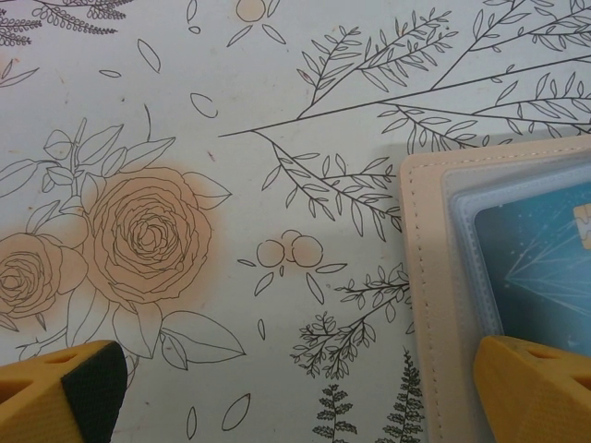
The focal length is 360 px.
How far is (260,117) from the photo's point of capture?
11.0 centimetres

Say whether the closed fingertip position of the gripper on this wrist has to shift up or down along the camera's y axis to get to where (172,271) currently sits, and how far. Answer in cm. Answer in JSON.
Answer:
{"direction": "up", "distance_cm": 2.0}

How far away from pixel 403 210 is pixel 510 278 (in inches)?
1.26

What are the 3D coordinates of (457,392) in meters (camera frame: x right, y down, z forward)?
(0.046, 0.047, 0.100)

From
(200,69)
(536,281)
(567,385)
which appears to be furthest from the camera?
(200,69)

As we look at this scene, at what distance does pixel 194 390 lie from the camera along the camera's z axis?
10.5 centimetres

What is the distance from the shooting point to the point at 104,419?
86 millimetres

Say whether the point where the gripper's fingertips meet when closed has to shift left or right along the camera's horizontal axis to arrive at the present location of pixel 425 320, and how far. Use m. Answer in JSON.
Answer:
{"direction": "right", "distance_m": 0.036}

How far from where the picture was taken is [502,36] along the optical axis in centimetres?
10.7

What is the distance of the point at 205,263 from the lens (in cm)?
10.8

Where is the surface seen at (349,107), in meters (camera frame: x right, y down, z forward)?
(0.017, -0.034, 0.108)

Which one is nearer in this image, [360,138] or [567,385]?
[567,385]

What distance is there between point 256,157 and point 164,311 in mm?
53

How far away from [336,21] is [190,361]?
11.1 cm

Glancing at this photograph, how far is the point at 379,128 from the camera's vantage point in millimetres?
107

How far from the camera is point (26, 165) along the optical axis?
0.11m

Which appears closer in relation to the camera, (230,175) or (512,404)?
(512,404)

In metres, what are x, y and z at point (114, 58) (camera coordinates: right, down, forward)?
(-0.057, -0.052, 0.115)

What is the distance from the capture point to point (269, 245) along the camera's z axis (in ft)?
0.35

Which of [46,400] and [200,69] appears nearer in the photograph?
[46,400]

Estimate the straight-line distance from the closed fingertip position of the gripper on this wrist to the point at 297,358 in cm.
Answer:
1.1

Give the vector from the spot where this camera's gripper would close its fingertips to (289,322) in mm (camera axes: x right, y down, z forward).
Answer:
(-3, -6, 11)

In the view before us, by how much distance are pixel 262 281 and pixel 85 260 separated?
0.06 meters

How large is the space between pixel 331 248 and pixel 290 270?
0.044 ft

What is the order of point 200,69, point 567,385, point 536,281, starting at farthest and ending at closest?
1. point 200,69
2. point 536,281
3. point 567,385

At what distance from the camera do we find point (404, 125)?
10.7cm
